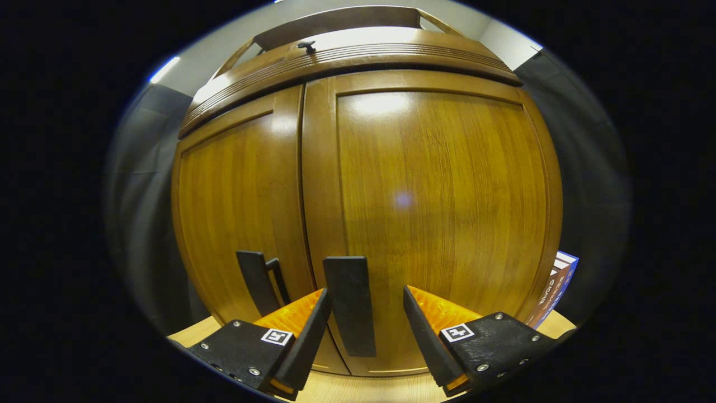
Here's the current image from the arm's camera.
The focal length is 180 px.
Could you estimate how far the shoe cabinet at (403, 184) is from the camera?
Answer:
141 mm
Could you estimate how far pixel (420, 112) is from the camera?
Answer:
135 mm
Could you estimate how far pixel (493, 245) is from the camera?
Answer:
130 mm
